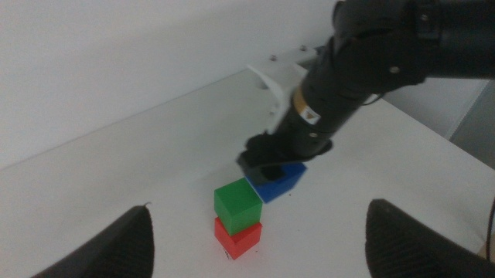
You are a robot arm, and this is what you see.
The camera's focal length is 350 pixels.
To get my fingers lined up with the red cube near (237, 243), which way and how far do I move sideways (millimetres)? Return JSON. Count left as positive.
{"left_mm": 18}

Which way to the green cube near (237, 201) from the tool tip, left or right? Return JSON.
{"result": "left"}

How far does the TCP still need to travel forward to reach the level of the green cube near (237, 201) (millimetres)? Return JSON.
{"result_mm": 309}

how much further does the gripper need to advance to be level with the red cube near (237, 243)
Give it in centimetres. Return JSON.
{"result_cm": 30.5}

